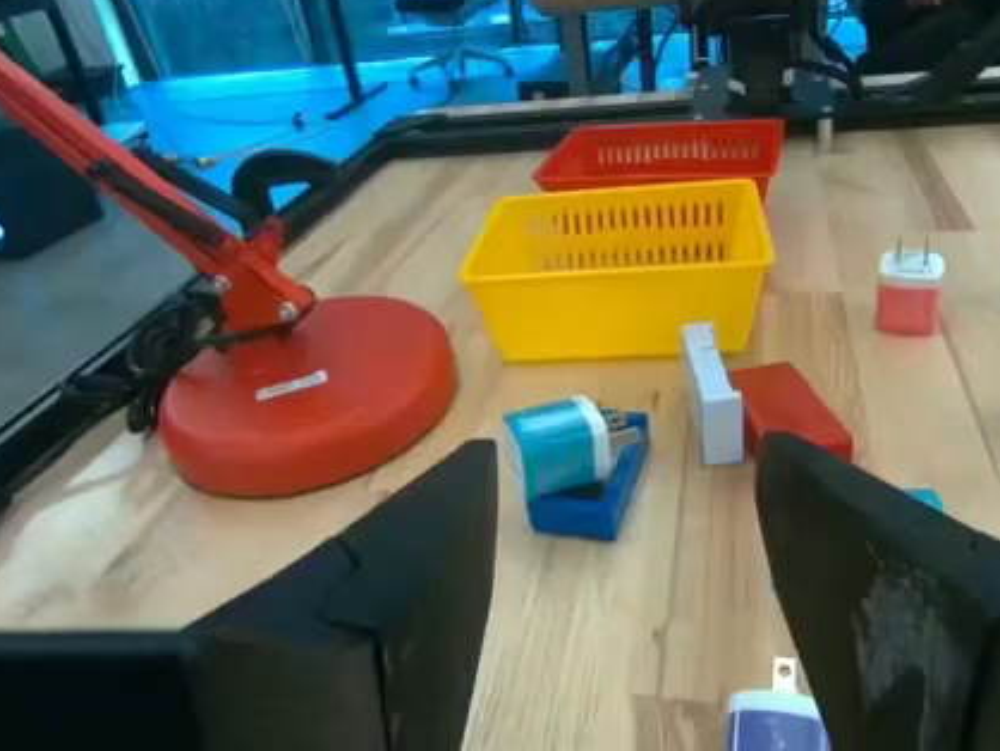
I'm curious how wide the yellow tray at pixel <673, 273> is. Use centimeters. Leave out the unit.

14.6

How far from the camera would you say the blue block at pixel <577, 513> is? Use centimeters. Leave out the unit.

29.3

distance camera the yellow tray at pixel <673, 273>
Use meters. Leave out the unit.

0.356

